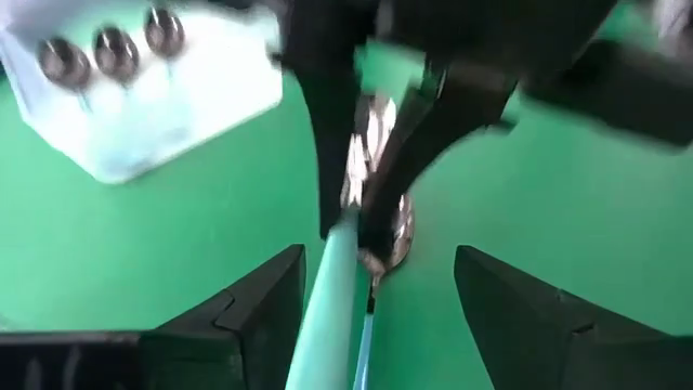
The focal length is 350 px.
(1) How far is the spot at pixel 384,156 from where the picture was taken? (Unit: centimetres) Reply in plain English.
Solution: The range from the camera to the spot at pixel 384,156 is 13.9cm.
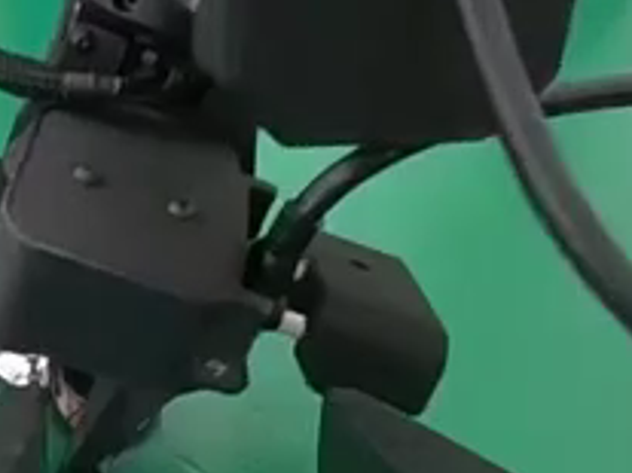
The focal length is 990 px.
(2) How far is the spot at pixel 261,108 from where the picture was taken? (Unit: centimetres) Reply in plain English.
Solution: The range from the camera to the spot at pixel 261,108 is 15.2cm.
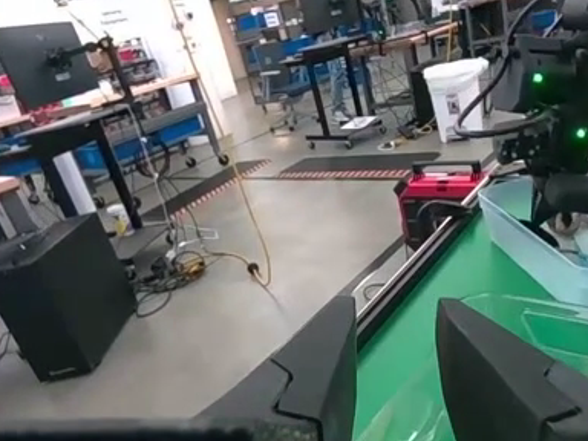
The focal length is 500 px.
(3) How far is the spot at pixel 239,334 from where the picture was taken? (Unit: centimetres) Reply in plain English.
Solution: The range from the camera to the spot at pixel 239,334 is 246.2cm.
